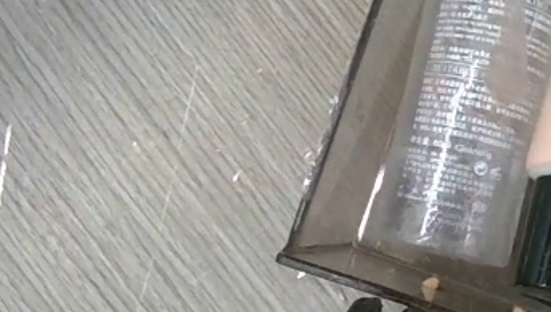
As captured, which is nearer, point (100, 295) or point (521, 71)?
point (521, 71)

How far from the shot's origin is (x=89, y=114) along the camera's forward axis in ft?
0.738

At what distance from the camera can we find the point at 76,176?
0.733ft

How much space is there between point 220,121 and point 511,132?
0.095 m

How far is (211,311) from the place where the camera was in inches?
8.14

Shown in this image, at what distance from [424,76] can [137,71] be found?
101mm

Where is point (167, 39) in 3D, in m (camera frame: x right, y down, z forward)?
(-0.031, -0.034, 0.221)

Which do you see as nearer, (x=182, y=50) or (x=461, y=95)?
(x=461, y=95)

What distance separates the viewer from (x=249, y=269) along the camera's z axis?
20.5 cm

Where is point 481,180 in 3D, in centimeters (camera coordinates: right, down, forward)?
(4.4, 0.5, 14.4)

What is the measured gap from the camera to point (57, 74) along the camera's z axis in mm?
229

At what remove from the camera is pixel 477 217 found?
143mm

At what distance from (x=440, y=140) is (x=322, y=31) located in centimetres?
7.3

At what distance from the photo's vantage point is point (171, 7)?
0.730 ft

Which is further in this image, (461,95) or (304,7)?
(304,7)

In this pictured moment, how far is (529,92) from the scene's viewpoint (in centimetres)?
14.6

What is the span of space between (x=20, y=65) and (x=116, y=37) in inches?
1.25

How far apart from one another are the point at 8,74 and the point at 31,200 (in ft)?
0.129

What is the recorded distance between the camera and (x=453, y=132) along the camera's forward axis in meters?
0.147

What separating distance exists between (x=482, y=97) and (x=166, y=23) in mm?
110

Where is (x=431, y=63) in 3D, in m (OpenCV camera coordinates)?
(0.035, -0.021, 0.154)
